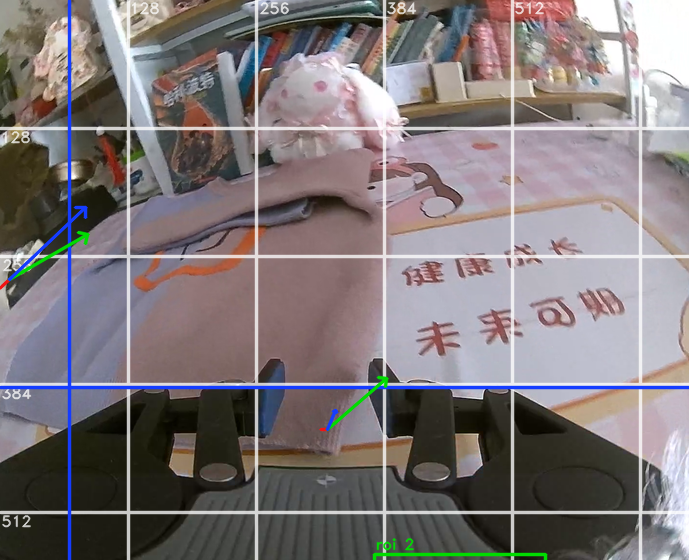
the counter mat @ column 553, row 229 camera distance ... 25.4 centimetres
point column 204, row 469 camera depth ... 5.5 centimetres
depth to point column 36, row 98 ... 55.3 centimetres
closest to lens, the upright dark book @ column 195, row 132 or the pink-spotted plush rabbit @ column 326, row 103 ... the pink-spotted plush rabbit
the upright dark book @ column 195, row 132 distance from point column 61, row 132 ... 58.4 centimetres
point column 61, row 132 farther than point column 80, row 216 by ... 11.8 centimetres
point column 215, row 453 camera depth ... 6.0 centimetres
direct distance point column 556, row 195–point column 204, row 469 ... 35.2 centimetres
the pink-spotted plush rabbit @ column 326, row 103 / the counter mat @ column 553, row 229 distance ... 36.1 centimetres
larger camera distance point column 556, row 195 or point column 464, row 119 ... point column 464, row 119
